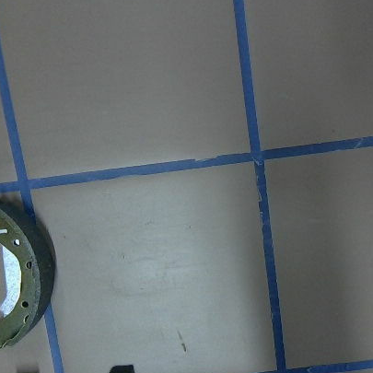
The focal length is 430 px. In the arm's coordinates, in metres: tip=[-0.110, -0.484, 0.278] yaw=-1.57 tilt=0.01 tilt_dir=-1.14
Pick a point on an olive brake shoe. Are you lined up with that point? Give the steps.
Olive brake shoe: at (28, 271)
Going straight down, the gripper lands at: (240, 244)
Offset right in the picture ≈ -0.214 m
Offset up in the picture ≈ -0.020 m
Picture right, in the arm's axes = (cos(yaw), sin(yaw)) = (cos(-1.57), sin(-1.57)) = (0.001, -1.000)
Picture up, in the arm's axes = (-sin(yaw), cos(yaw)) = (1.000, 0.001)
Move = offset right * picture right + offset up * picture up = -0.214 * (0.001, -1.000) + (-0.020) * (1.000, 0.001) = (-0.020, 0.214) m
Goal = tip + move = (-0.110, -0.484) + (-0.020, 0.214) = (-0.130, -0.270) m
Distance to move = sqrt((-0.020)^2 + 0.214^2) = 0.215 m
Lined up (within 0.02 m)? 0.215 >= 0.02, so no
